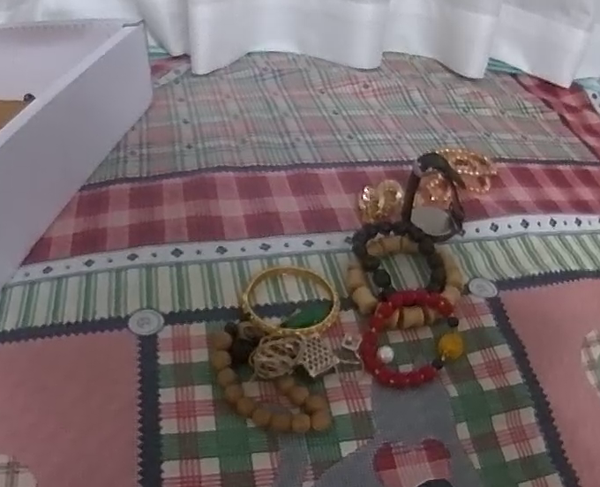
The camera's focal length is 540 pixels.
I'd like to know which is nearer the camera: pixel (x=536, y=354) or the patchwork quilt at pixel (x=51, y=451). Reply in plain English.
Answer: The nearer to the camera, of pixel (x=536, y=354) and the patchwork quilt at pixel (x=51, y=451), is the patchwork quilt at pixel (x=51, y=451).
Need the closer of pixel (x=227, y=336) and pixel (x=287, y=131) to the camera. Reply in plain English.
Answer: Between pixel (x=227, y=336) and pixel (x=287, y=131), the one that comes first in depth is pixel (x=227, y=336).
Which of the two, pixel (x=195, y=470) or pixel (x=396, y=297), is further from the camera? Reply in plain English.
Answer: Of pixel (x=195, y=470) and pixel (x=396, y=297), the one farther from the camera is pixel (x=396, y=297).
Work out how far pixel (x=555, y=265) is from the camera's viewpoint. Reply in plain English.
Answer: The distance between the lens and pixel (x=555, y=265) is 41.4 centimetres.
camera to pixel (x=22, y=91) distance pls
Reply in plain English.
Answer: Pixel (x=22, y=91) has a depth from the camera of 56.7 centimetres.
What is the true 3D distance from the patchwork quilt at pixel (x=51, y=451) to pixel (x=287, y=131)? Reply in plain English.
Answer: The estimated distance from pixel (x=287, y=131) to the patchwork quilt at pixel (x=51, y=451) is 37.1 centimetres.
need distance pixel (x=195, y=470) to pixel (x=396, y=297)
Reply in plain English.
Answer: Going straight from pixel (x=195, y=470) to pixel (x=396, y=297) covers 16.8 centimetres.
